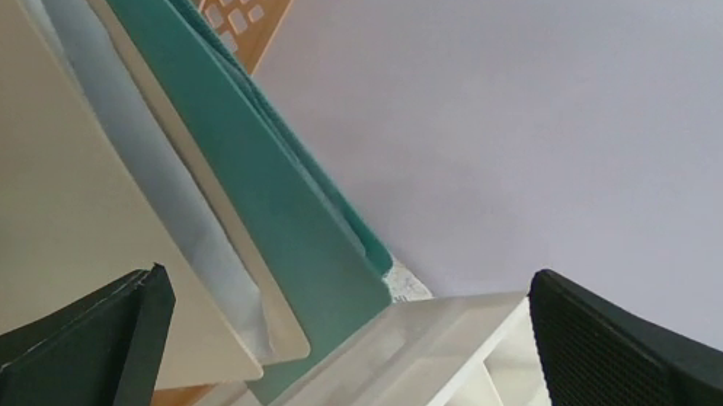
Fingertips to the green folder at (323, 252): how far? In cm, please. Distance from the fingertips to the green folder at (323, 252): 7.5 centimetres.
